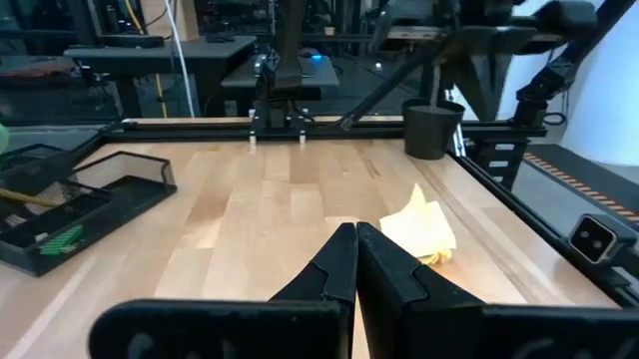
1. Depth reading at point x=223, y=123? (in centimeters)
76.1
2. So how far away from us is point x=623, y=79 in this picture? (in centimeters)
216.6
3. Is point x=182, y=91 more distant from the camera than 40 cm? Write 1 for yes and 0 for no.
1
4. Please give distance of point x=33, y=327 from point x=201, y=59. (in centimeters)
81.8
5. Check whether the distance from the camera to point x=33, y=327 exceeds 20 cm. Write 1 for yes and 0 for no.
1
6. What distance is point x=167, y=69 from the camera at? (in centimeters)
94.1
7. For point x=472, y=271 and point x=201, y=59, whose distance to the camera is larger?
point x=201, y=59
